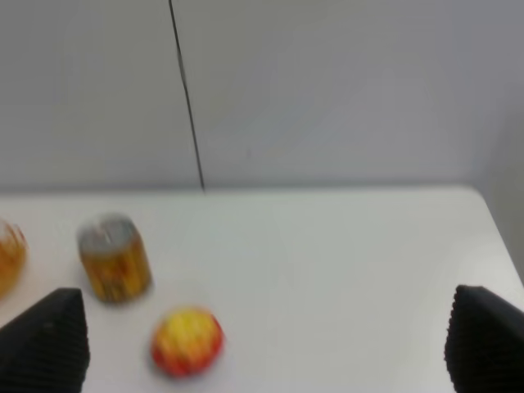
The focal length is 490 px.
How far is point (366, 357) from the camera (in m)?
0.430
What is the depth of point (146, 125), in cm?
60.4
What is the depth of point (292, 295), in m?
0.494
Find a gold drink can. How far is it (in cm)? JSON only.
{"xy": [111, 251], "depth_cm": 45.4}
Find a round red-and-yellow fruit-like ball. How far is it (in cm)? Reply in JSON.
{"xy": [188, 339], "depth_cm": 40.0}
